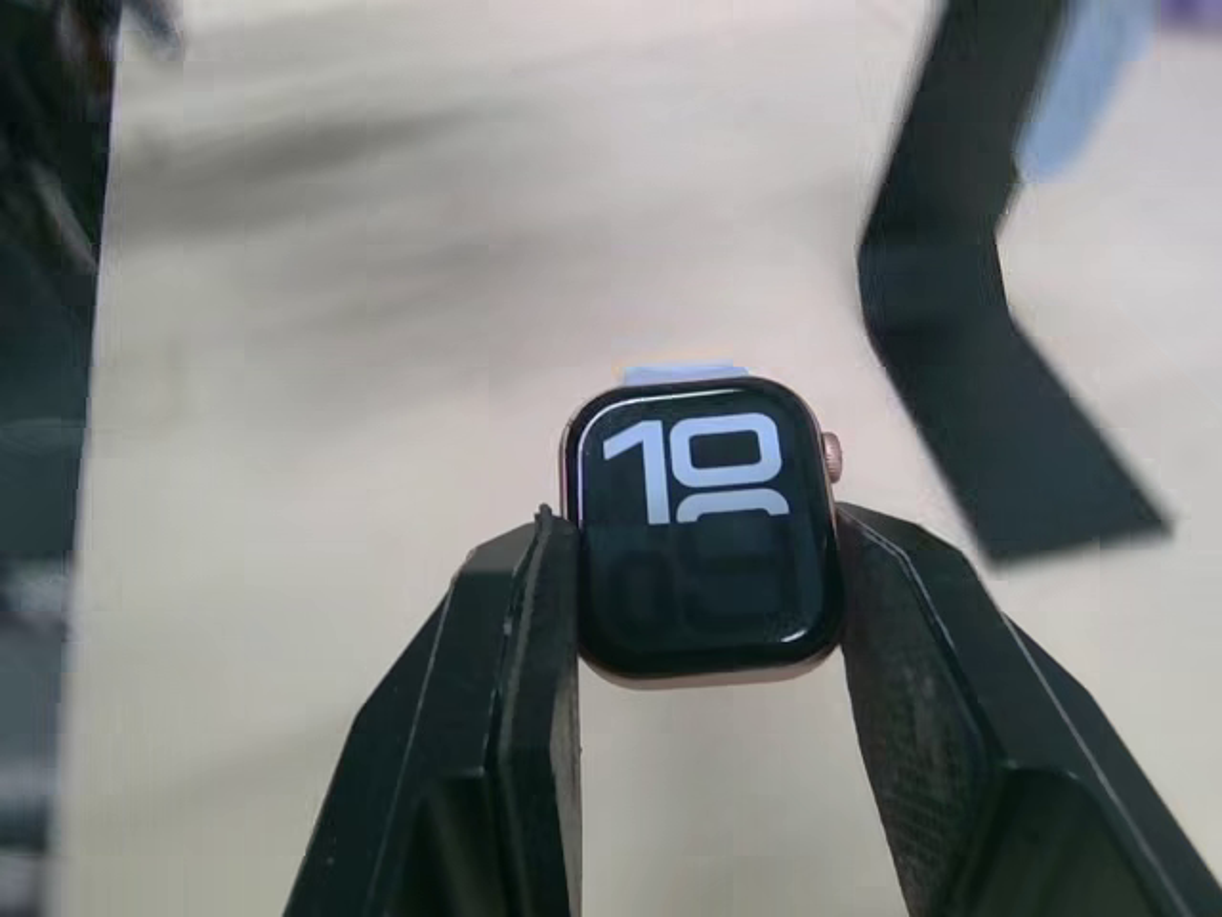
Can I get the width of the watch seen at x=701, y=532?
3.2 centimeters.
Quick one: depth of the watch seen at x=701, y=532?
9.3 centimeters.
